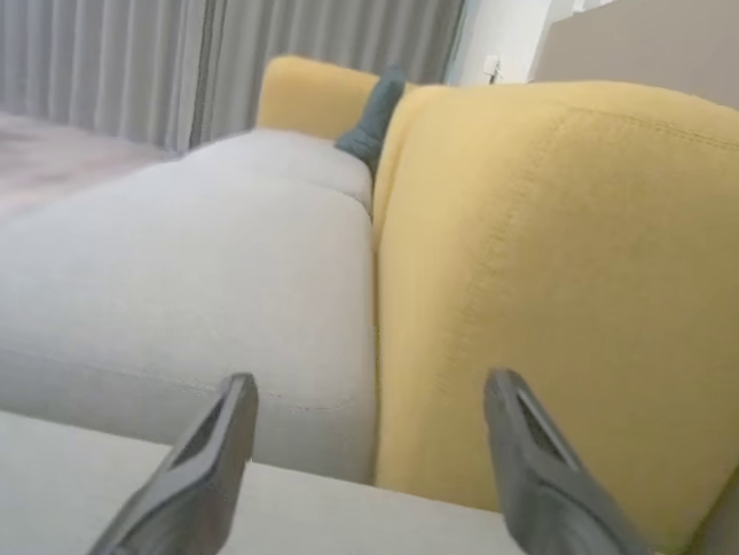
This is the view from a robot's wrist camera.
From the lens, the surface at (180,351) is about 554mm away.
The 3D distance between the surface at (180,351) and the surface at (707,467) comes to 500mm.
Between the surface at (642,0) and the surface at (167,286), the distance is 950mm.
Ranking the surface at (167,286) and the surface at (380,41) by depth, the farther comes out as the surface at (380,41).
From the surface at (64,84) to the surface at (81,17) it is 394mm.
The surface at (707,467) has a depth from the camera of 480mm.
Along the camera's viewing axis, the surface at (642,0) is 1045mm out.
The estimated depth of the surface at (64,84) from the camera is 3514mm.
